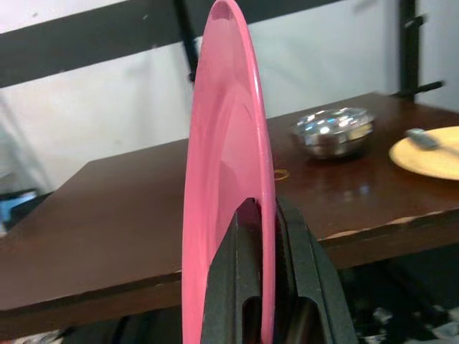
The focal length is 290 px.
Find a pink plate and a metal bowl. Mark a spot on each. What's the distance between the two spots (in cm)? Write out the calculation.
Pink plate: at (230, 163), depth ≈ 16.0 cm
Metal bowl: at (335, 132), depth ≈ 54.3 cm
Gap in the image plane ≈ 20.4 cm
Depth gap = 54.3 − 16.0 = 38.3 cm
Total distance = √(gap in the image plane² + depth gap²) = √(20.4² + 38.3²) = 43.4 cm
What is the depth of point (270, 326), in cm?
6.7
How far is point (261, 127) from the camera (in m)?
0.076
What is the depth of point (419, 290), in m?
0.830
